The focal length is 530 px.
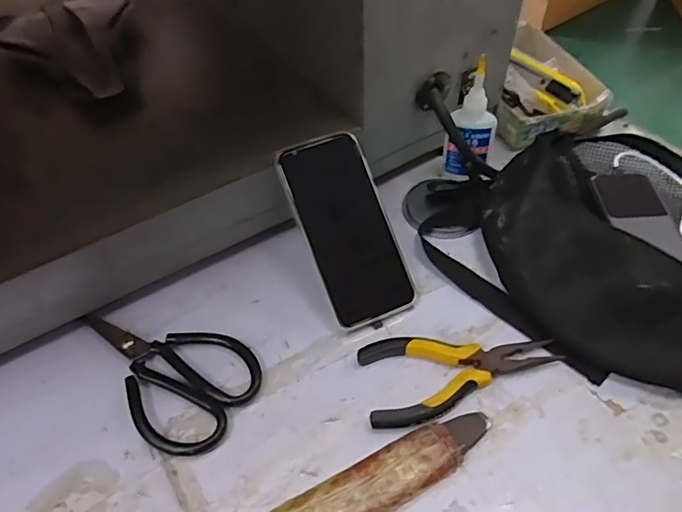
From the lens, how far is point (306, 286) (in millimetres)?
481

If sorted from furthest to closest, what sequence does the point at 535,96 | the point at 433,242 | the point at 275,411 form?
the point at 535,96 → the point at 433,242 → the point at 275,411

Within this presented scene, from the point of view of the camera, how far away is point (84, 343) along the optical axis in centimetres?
45.1

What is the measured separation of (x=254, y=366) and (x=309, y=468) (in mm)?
94

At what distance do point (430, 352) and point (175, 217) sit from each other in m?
0.242

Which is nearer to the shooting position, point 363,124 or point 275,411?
point 275,411

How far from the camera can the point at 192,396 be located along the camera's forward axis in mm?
411

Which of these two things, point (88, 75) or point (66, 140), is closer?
point (66, 140)

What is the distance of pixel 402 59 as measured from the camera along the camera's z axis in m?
0.465

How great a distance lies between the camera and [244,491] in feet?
1.212

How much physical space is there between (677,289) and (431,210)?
0.729 feet

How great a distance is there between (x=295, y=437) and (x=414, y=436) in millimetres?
89

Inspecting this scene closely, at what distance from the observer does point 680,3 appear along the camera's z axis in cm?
224.9

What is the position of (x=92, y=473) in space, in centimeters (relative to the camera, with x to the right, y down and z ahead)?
(-18.2, 16.0, 38.6)

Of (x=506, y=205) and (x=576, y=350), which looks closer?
(x=576, y=350)

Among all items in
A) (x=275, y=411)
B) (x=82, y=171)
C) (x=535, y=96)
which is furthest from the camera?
(x=535, y=96)

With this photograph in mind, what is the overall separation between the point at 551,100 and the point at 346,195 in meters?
0.302

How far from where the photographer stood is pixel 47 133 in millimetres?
492

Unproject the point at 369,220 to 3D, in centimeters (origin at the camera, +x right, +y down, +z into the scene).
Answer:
(2.5, -3.1, 46.4)

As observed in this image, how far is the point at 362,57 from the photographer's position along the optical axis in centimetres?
44.2

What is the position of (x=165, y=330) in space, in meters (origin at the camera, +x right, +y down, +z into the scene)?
(-0.150, 0.064, 0.450)

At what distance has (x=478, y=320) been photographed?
45.5 cm

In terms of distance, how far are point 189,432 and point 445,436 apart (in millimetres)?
191
